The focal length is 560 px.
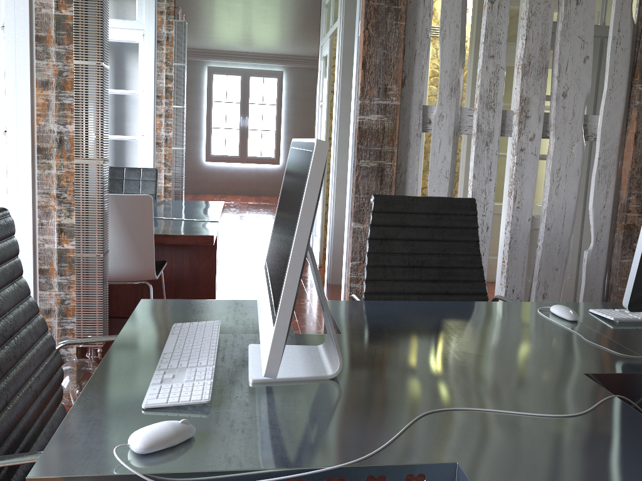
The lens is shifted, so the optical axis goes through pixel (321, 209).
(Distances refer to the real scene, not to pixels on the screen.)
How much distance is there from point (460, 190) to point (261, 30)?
550cm

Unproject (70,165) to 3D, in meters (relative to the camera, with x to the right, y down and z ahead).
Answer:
(-1.04, -0.18, 2.30)

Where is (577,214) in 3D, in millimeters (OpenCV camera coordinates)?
(1952, 38, 4231)

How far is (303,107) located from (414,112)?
9.77m

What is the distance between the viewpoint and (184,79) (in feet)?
17.4

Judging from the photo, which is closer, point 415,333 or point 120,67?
point 415,333

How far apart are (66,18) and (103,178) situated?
66cm

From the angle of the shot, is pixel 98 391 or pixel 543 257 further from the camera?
pixel 543 257

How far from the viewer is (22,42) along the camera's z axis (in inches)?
87.9

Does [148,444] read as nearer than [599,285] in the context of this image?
Yes

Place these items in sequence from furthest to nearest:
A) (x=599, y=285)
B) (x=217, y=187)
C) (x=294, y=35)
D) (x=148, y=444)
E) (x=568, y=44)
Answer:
(x=217, y=187) → (x=294, y=35) → (x=599, y=285) → (x=568, y=44) → (x=148, y=444)

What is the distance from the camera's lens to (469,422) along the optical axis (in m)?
0.98

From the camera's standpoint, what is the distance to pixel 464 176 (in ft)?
16.2

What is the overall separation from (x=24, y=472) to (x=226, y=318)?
552 mm

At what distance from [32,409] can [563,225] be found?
2264 mm

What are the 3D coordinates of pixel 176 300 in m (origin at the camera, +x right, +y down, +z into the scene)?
(-0.42, 0.27, 1.62)

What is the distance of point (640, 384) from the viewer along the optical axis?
1.24m

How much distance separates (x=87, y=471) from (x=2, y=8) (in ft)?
6.82

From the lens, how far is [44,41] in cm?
223

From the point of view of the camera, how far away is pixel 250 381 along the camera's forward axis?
1.10 meters

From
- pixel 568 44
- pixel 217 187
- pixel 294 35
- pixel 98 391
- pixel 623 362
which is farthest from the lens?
pixel 217 187

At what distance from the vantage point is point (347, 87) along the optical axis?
4593 millimetres

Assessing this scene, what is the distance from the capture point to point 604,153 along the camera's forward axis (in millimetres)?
2569
